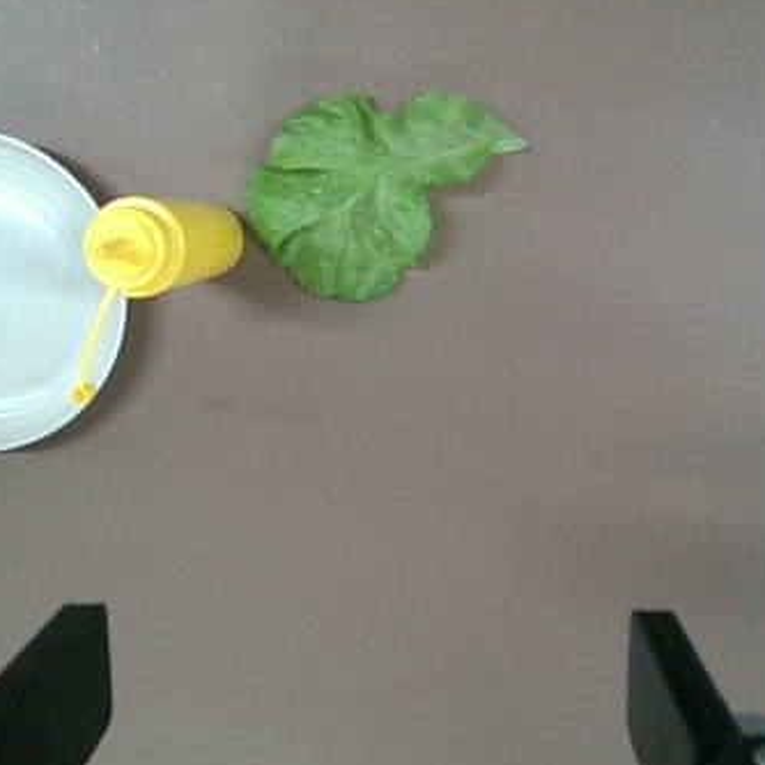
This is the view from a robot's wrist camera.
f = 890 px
> If I drag the yellow bottle seen at (152,244) straight toward the green lettuce leaf, which way does it move in the image, right or left?
right
> Which side of the frame, right or left, would you cut away to lose the yellow bottle seen at (152,244) while keeping the green lettuce leaf?
left
